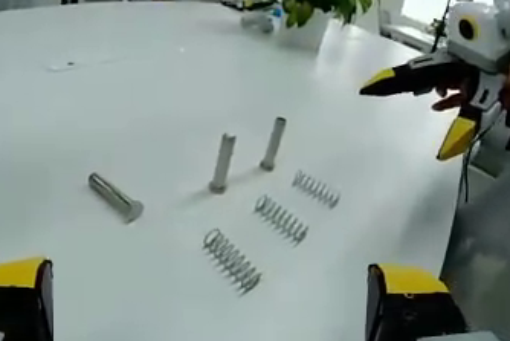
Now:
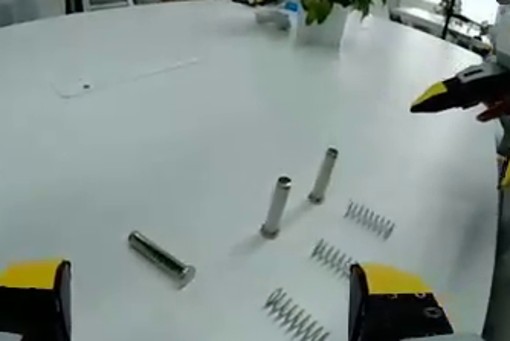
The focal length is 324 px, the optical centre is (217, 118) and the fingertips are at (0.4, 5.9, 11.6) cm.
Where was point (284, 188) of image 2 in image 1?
[229, 145]
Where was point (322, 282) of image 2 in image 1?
[264, 235]
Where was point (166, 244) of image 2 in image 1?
[119, 185]
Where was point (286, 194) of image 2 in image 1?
[231, 151]
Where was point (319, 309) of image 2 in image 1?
[258, 257]
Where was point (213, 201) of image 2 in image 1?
[169, 158]
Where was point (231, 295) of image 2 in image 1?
[174, 234]
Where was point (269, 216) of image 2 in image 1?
[216, 172]
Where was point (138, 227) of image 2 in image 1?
[97, 170]
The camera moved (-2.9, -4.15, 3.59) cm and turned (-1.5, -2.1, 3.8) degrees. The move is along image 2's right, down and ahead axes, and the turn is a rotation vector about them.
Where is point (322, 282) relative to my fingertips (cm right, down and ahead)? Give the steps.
In image 1: (264, 235)
Lens distortion: too large to triangulate
Depth by eye ≈ 21.9 cm
Right of the camera ≈ 8.2 cm
Down from the camera ≈ 12.7 cm
Offset = (right, down, depth) - fingertips = (8.2, 12.7, 21.9) - (0.4, 5.9, 11.6) = (7.8, 6.8, 10.3) cm
Is that point where the fingertips would close? no
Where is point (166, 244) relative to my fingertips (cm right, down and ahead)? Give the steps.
In image 1: (119, 185)
Lens distortion: too large to triangulate
Depth by eye ≈ 24.3 cm
Right of the camera ≈ -4.0 cm
Down from the camera ≈ 10.1 cm
Offset = (right, down, depth) - fingertips = (-4.0, 10.1, 24.3) - (0.4, 5.9, 11.6) = (-4.4, 4.2, 12.7) cm
Is that point where the fingertips would close? no
